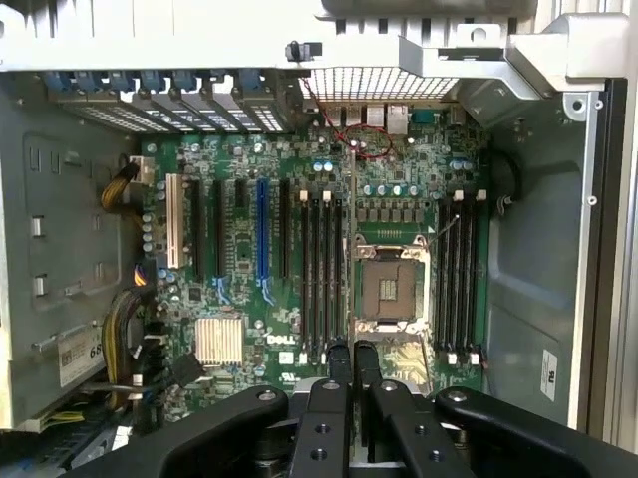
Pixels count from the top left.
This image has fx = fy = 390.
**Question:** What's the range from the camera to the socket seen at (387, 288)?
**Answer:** It's roughly 36.6 centimetres from the lens.

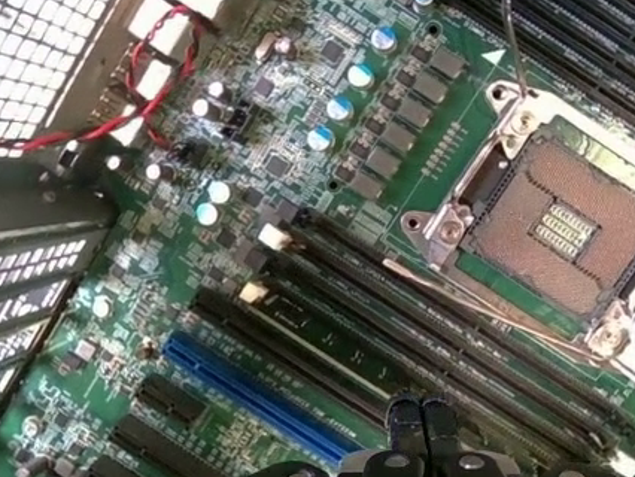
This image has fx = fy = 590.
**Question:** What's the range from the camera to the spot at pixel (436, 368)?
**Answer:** It's roughly 21.5 centimetres from the lens.

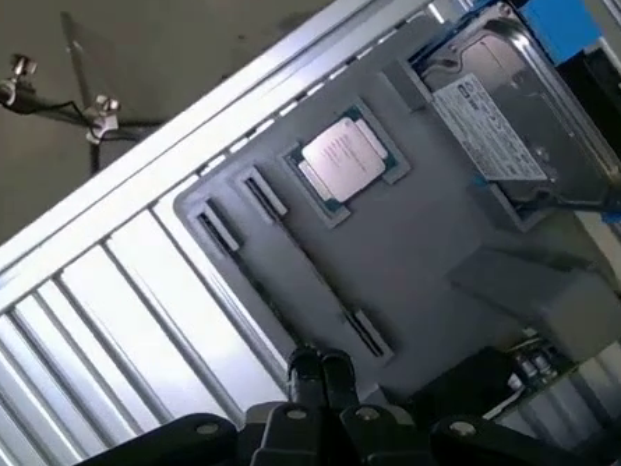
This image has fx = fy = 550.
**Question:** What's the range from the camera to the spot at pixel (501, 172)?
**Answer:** It's roughly 30.5 centimetres from the lens.

